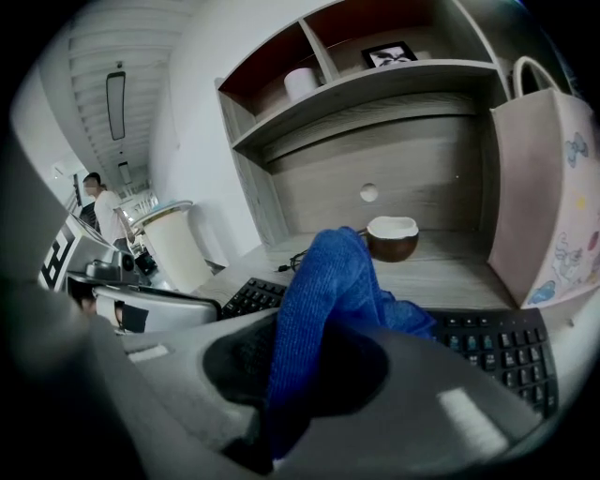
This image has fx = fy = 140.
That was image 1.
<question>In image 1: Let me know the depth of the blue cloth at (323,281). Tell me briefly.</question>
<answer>Its depth is about 7.7 cm.</answer>
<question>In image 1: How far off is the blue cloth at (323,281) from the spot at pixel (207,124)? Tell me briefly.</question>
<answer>Just about 102.5 cm.</answer>
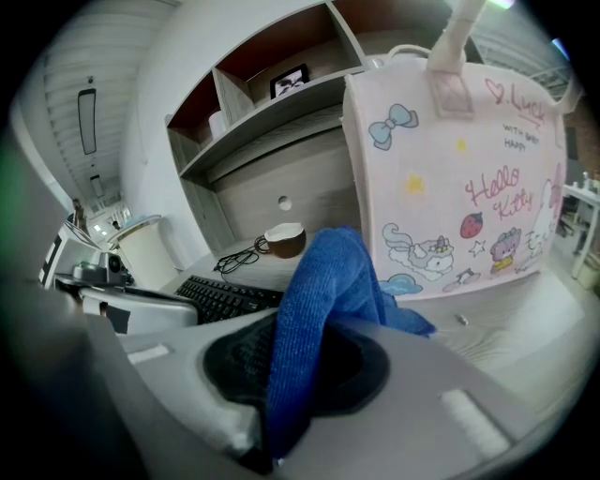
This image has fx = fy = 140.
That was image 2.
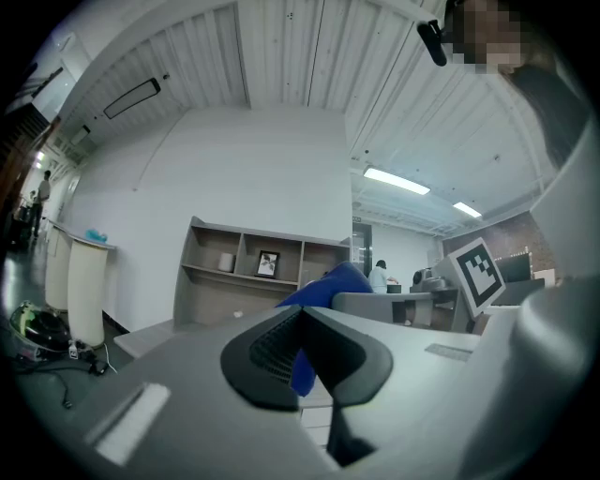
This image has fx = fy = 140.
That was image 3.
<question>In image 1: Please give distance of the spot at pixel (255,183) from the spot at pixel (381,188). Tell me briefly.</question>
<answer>~37.0 cm</answer>
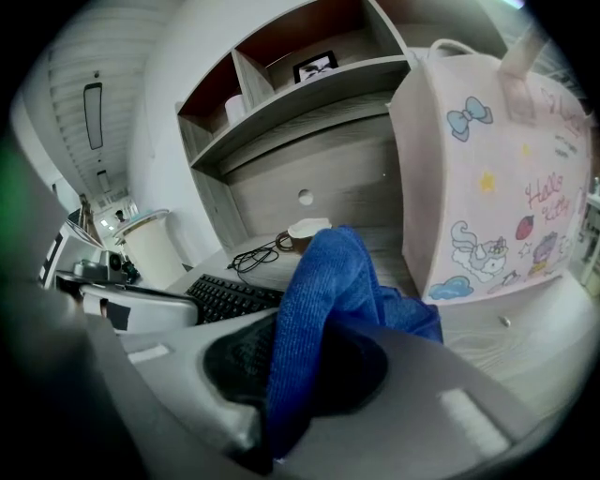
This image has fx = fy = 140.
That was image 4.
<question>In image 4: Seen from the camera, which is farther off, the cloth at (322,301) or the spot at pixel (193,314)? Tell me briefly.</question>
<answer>It would be the spot at pixel (193,314).</answer>
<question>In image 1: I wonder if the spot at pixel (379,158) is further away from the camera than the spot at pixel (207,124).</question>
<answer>no</answer>
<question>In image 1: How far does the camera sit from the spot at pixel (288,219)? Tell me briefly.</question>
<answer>The depth is 53.3 cm.</answer>
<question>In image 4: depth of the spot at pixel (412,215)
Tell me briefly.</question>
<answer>Around 16.0 cm.</answer>
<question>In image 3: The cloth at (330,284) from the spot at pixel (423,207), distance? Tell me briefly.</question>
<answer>Looks like 426.3 cm.</answer>
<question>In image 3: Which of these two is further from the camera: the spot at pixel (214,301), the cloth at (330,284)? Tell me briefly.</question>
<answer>My answer is the spot at pixel (214,301).</answer>
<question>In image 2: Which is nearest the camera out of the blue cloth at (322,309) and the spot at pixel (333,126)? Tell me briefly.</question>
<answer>The blue cloth at (322,309) is in front.</answer>
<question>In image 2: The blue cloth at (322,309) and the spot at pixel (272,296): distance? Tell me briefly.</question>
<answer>My estimate is 14.2 cm.</answer>
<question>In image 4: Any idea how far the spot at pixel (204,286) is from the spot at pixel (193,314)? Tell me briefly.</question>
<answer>21.1 cm</answer>
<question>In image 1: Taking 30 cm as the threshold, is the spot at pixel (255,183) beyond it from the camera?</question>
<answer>yes</answer>
